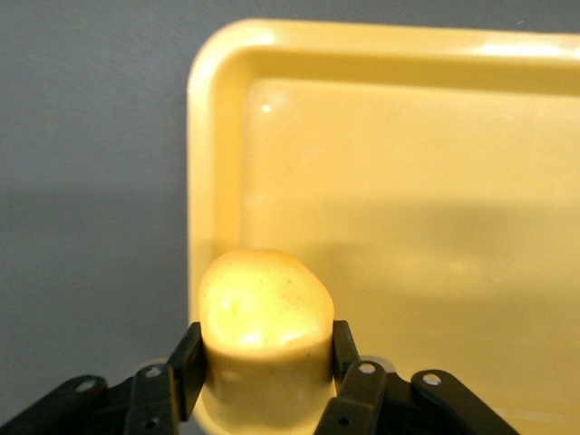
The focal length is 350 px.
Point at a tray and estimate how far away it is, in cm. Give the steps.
Position in the image: (401, 158)
Edge pixels: (383, 26), (383, 356)
Size in pixels = 356 - 26 = 330 px
Real size ≈ 20.5 cm
Depth = focal length · real size / size in pixels = 350 · 20.5 / 330 = 21.7 cm
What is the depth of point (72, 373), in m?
0.269
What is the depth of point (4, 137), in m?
0.231
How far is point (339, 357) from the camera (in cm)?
12.8
